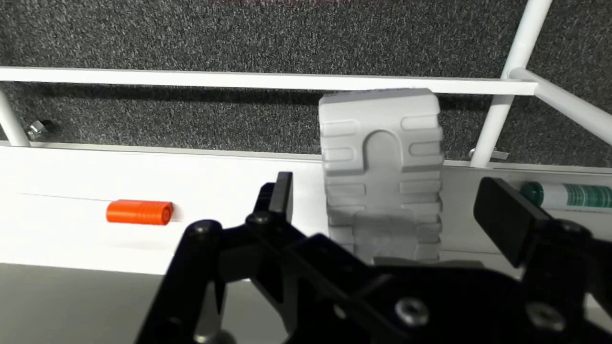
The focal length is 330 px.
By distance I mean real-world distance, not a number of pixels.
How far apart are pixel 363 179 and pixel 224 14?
2.533 feet

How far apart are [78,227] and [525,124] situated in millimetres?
1000

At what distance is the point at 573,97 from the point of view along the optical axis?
53.1cm

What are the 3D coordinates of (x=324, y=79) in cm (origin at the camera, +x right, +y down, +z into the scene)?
(4.7, -18.3, 65.1)

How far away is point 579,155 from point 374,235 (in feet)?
3.44

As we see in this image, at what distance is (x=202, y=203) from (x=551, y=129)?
97.9 cm

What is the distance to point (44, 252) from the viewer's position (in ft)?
0.83

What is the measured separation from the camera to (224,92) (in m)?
0.90

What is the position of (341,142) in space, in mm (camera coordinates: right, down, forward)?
(19, -14, 155)

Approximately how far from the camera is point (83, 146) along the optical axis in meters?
1.03

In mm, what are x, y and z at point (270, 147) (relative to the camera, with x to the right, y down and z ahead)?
(-91, -72, 974)

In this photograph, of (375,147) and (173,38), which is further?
(173,38)

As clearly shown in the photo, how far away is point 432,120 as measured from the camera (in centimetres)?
14.6

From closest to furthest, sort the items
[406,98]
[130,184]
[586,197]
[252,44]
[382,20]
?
[406,98]
[586,197]
[130,184]
[382,20]
[252,44]

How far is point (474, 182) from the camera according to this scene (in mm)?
216

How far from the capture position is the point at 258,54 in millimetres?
834

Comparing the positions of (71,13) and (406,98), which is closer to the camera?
(406,98)

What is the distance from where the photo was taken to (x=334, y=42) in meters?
0.80

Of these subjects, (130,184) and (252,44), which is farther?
(252,44)

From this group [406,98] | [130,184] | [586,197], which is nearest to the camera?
[406,98]

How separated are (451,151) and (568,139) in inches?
11.72

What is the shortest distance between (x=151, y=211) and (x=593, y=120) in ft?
1.94

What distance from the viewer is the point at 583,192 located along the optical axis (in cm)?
19.8
